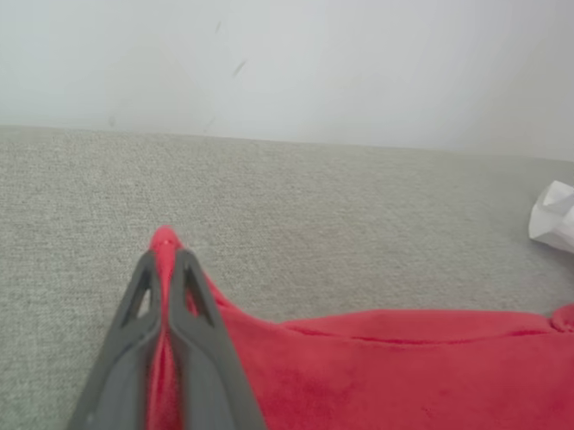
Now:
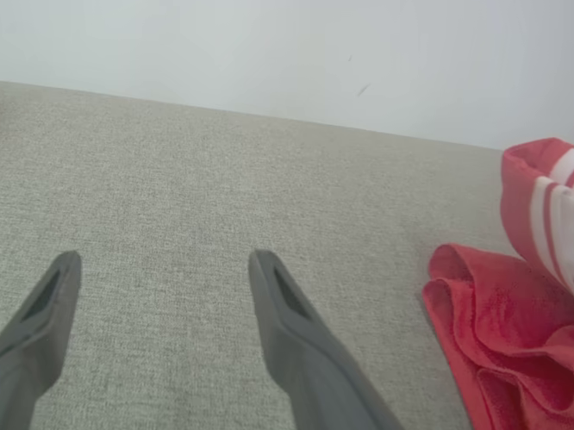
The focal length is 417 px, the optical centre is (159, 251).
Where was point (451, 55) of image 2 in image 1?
[343, 36]
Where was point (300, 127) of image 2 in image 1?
[160, 183]
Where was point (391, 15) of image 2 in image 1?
out of view
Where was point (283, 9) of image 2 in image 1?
out of view
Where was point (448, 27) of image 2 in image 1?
out of view
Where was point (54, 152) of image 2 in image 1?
out of view
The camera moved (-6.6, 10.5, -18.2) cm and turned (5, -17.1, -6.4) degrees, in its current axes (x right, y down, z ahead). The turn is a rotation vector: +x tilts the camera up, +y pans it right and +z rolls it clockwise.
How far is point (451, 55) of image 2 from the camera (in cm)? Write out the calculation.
Match in image 1: (343, 36)
Lens distortion: too large to triangulate
Depth by eye ≈ 52.8 cm
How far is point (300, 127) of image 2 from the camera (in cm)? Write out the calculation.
Match in image 1: (160, 183)
Lens distortion: small
With the camera's turn undone = (160, 183) rotated by (-5, 17.1, 6.4) degrees = (293, 225)
Parallax in y = 225 − 127 = 98 px
Pixels from centre = 225 − 251 = -26 px
Depth = (focal length × move down − pixels from centre × move ahead) / parallax = (417 × 10.5 − (-26) × (-18.2)) / 98 = (4378.5 − 473.2) / 98 = 3905.3 / 98 = 39.9 cm
